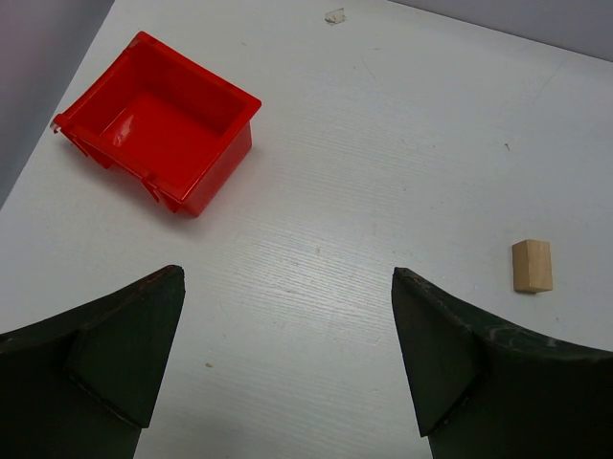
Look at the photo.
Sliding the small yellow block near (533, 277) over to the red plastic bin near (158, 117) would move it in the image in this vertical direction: up.
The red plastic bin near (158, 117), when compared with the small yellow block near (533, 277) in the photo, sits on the left.
